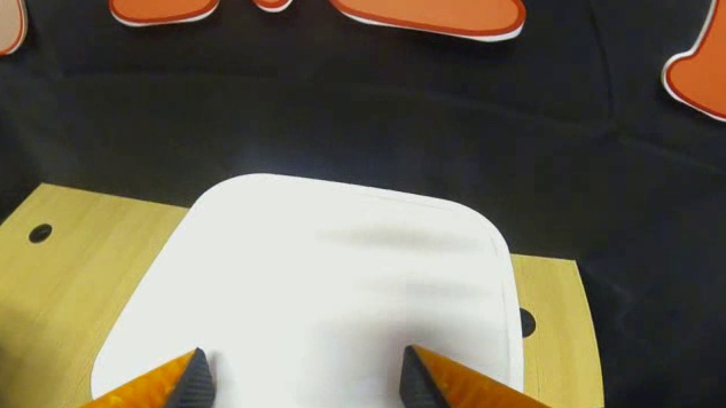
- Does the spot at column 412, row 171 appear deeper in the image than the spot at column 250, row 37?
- yep
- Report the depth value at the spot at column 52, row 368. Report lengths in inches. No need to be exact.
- ~12 in
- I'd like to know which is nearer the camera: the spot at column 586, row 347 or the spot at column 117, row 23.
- the spot at column 117, row 23
